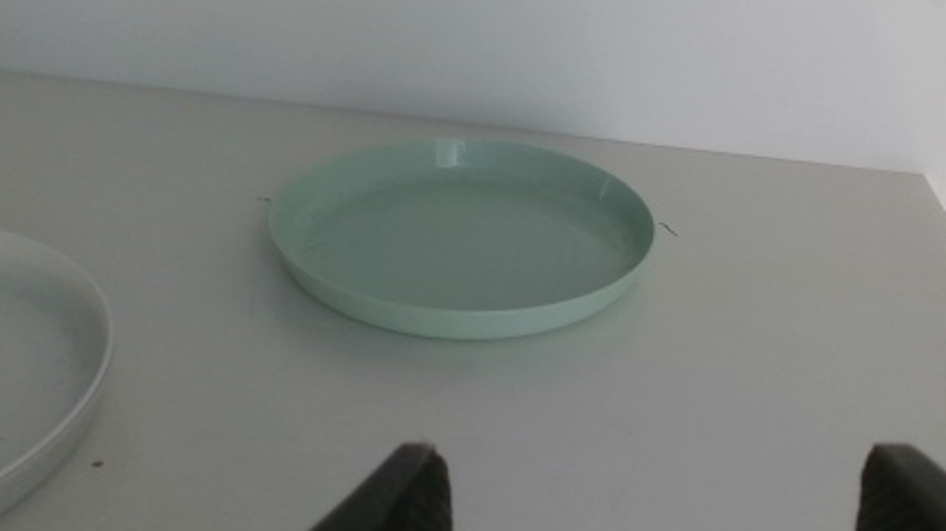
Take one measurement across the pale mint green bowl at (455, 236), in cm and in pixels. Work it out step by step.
Physical size ~ 17.8 cm
Edges: (274, 239), (651, 239)
Apparent size = 651 - 274 = 377 px
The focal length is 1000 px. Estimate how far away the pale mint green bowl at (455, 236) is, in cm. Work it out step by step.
Distance = focal length * physical size / apparent size = 1000 * 17.8 / 377 = 47.2 cm
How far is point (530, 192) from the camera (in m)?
0.551
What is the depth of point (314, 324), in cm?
42.4
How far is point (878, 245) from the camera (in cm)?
54.9
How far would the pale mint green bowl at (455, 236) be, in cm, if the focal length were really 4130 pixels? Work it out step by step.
Distance = focal length * physical size / apparent size = 4130 * 17.8 / 377 = 195.0 cm
